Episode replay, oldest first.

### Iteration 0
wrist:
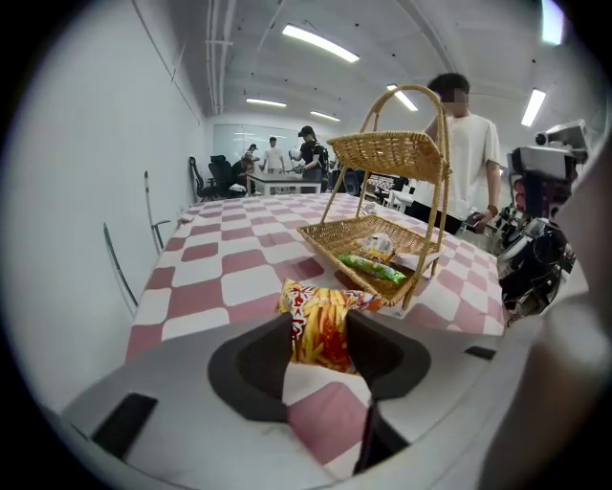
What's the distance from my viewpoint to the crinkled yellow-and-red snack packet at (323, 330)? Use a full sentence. In this image, the depth of the crinkled yellow-and-red snack packet at (323, 330) is roughly 3.4 inches.
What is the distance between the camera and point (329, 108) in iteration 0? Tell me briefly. Point (329, 108) in iteration 0 is at a depth of 175.9 inches.
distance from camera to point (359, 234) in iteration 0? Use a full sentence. The camera sees point (359, 234) in iteration 0 at a depth of 14.3 inches.

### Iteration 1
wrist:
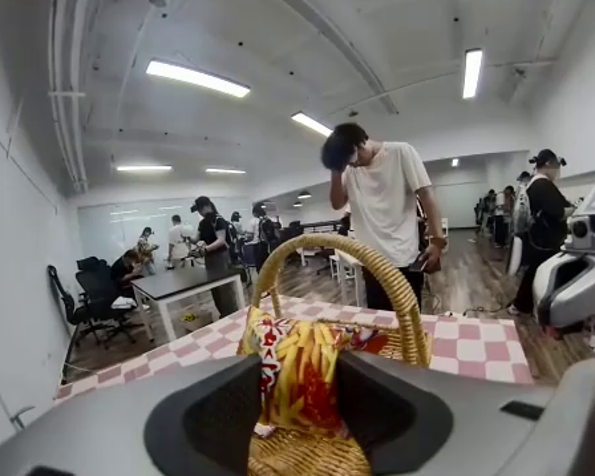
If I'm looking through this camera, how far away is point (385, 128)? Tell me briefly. The distance between the lens and point (385, 128) is 161.5 inches.
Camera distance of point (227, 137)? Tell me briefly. Along the camera's viewing axis, point (227, 137) is 189.7 inches out.
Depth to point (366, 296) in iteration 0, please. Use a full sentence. The estimated depth of point (366, 296) in iteration 0 from the camera is 4.2 inches.
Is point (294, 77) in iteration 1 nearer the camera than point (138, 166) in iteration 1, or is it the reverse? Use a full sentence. Of point (294, 77) in iteration 1 and point (138, 166) in iteration 1, the lower depth value goes to point (294, 77) in iteration 1.
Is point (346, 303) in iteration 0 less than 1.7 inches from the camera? no
